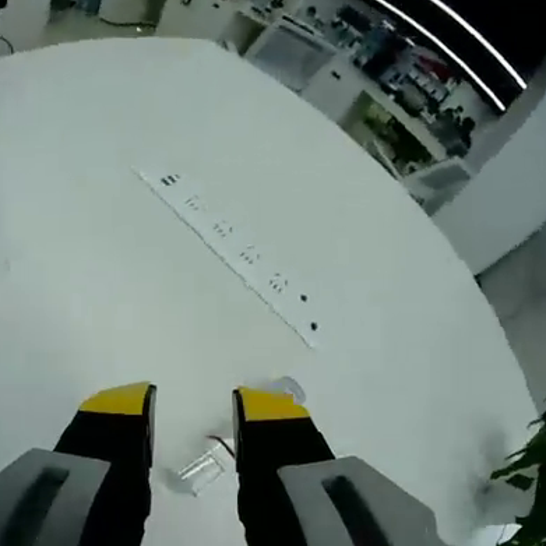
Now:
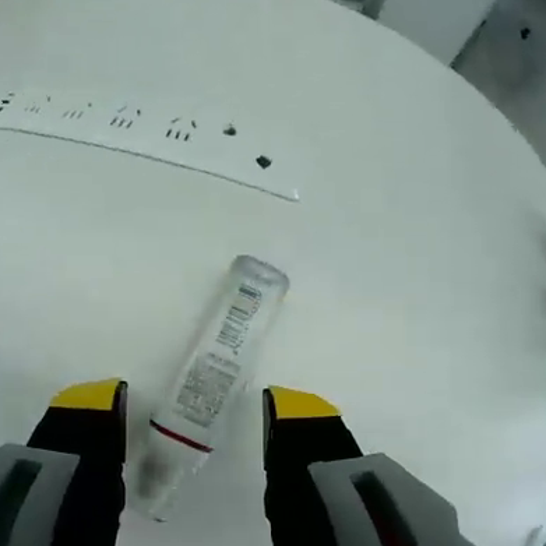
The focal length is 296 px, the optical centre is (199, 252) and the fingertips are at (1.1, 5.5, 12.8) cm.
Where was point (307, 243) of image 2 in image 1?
[313, 378]
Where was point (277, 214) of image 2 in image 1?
[297, 354]
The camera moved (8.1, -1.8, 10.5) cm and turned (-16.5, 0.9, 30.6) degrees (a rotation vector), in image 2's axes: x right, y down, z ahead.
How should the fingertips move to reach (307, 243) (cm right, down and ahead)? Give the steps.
Match in image 1: (313, 378)
Lens distortion: too large to triangulate
Estimated depth ≈ 16.5 cm
Right of the camera ≈ 6.3 cm
Down from the camera ≈ -0.5 cm
Offset = (right, down, depth) - fingertips = (6.3, -0.5, 16.5) - (1.1, 5.5, 12.8) = (5.2, -6.0, 3.7) cm
Would the fingertips close on that exact spot? no
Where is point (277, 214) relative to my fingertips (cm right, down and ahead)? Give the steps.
Match in image 1: (297, 354)
Lens distortion: too large to triangulate
Estimated depth ≈ 17.1 cm
Right of the camera = (x - centre x) * depth / focal length = (277 - 199) * 17.1 / 296 = 4.5 cm
Down from the camera = (y - centre y) * depth / focal length = (214 - 252) * 17.1 / 296 = -2.2 cm
Offset = (right, down, depth) - fingertips = (4.5, -2.2, 17.1) - (1.1, 5.5, 12.8) = (3.4, -7.7, 4.3) cm
Would the fingertips close on that exact spot? no
